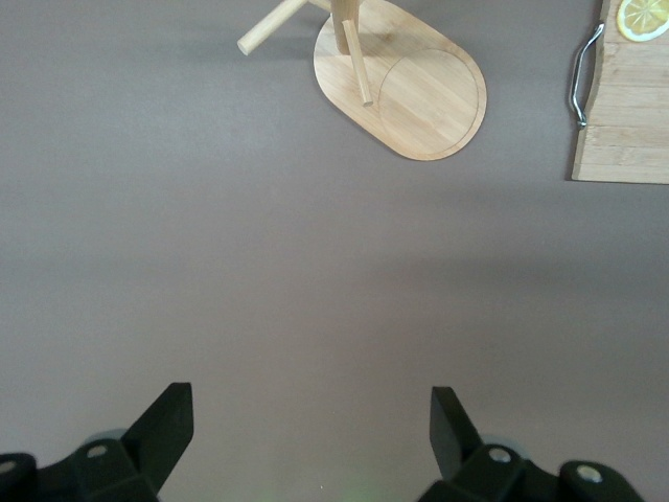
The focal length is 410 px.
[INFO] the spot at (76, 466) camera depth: 98 millimeters
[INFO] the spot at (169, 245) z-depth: 545 millimeters
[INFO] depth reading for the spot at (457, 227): 529 millimeters
